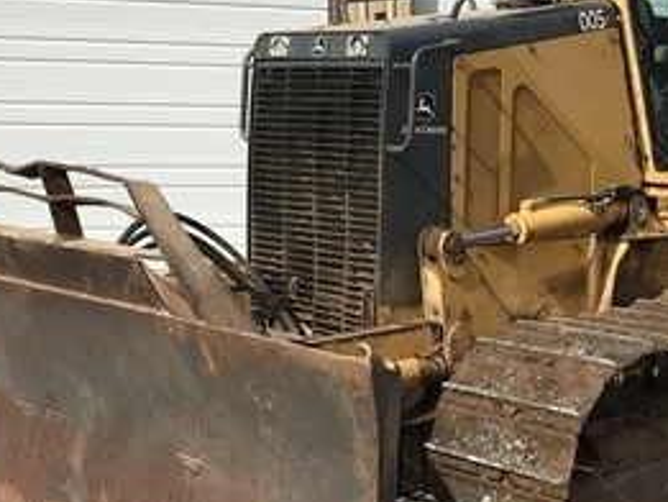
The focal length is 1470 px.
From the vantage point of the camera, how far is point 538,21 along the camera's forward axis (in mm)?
5388

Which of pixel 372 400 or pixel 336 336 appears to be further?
pixel 336 336

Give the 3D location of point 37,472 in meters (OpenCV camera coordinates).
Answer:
(-0.97, 0.73, 4.97)

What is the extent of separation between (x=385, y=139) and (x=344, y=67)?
1.15 ft

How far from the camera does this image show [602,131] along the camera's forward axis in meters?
5.59

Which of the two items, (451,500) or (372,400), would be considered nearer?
(372,400)

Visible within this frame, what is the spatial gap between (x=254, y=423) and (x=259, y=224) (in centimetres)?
158

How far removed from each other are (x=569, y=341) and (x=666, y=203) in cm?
114

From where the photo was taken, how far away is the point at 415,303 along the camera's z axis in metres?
5.18

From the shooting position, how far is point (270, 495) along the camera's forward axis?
412cm

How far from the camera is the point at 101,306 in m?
4.62

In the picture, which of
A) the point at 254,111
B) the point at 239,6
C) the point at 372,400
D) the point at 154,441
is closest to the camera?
the point at 372,400

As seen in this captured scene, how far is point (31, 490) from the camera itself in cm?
496

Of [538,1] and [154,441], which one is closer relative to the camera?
[154,441]

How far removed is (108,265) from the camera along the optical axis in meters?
4.60

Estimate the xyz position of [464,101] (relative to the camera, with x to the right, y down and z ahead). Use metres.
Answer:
(0.47, -0.53, 5.24)

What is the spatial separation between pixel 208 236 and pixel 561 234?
151 centimetres

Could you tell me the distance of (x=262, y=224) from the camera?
5621 millimetres

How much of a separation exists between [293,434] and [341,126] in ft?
5.12

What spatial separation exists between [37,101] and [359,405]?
29.5 feet

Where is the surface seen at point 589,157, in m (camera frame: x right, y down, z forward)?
(0.97, -0.36, 5.55)

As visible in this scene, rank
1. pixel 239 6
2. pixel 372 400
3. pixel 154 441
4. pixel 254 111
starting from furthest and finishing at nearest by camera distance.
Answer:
pixel 239 6 → pixel 254 111 → pixel 154 441 → pixel 372 400

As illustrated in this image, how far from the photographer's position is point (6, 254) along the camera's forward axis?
5167 mm
